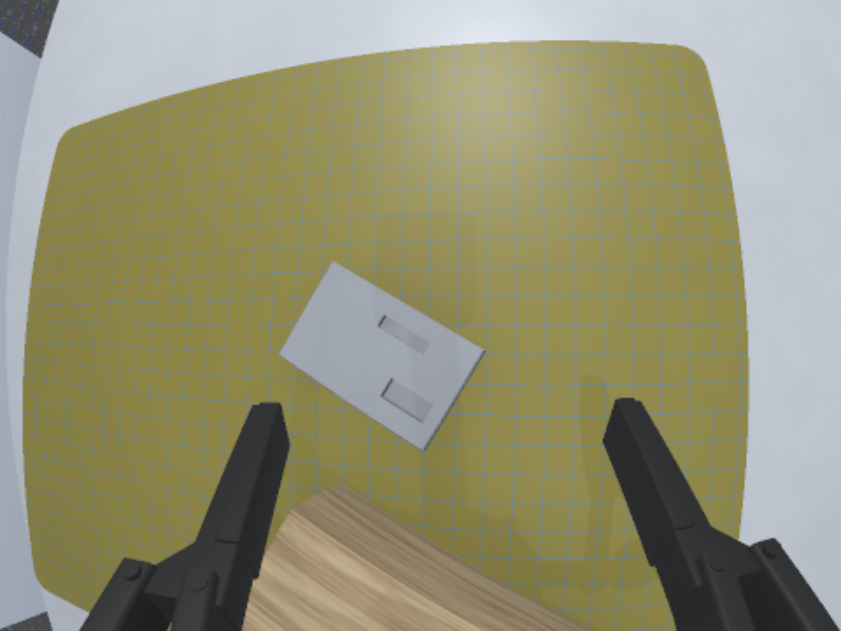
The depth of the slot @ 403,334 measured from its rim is 0.3 centimetres.
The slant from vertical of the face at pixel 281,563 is 90°.
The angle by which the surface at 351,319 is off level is 0°.
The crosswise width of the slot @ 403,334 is 0.5 centimetres.
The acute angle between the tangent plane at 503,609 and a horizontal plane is 90°.
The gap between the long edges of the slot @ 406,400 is 0.7 centimetres.
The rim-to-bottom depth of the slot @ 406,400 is 0.5 centimetres.
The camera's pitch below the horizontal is 77°.
